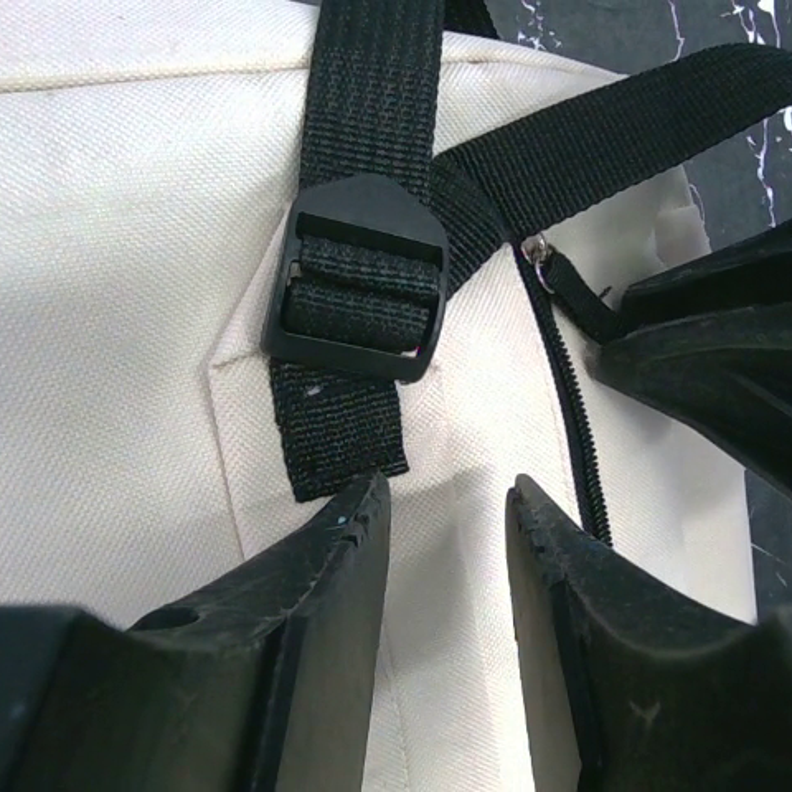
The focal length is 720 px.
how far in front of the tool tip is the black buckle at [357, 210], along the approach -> ~2.7 centimetres
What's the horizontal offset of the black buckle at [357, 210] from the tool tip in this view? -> 1.5 centimetres left
